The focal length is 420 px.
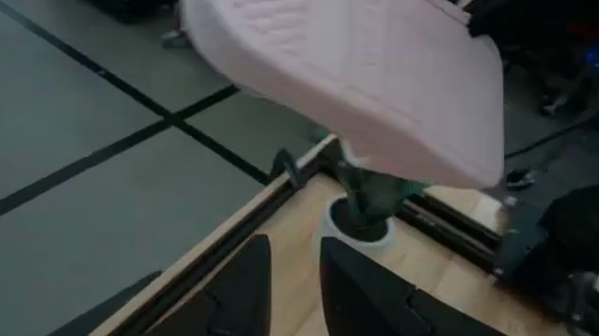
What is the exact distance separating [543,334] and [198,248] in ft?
1.589

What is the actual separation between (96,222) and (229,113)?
1005 millimetres

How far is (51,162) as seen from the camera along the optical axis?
68.11 inches

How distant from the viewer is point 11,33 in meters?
2.424

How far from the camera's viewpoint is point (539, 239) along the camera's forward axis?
2.218 feet

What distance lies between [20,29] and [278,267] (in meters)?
2.755

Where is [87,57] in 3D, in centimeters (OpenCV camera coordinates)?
(-126.4, -66.0, 241.7)

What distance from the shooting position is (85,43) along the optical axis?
252.8 cm

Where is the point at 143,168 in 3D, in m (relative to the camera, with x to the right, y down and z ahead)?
(-0.705, 0.000, 1.841)

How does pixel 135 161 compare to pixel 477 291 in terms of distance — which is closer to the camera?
pixel 477 291

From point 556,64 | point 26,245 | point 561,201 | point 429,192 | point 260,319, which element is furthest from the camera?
point 556,64

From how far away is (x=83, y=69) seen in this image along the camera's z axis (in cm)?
231.8

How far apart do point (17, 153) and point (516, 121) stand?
9.789ft

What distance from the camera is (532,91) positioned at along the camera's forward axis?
3476mm

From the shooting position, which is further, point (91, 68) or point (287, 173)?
point (91, 68)

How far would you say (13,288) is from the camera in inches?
49.99

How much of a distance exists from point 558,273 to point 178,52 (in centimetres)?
255.7

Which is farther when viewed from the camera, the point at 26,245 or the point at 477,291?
the point at 26,245

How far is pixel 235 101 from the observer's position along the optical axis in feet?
7.966

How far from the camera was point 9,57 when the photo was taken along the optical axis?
7.309 ft

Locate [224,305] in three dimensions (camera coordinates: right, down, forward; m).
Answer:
(-0.012, 0.022, 0.066)

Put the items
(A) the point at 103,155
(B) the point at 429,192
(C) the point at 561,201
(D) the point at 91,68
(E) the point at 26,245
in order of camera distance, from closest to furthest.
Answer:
1. (C) the point at 561,201
2. (B) the point at 429,192
3. (E) the point at 26,245
4. (A) the point at 103,155
5. (D) the point at 91,68

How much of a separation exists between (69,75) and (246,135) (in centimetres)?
105.5
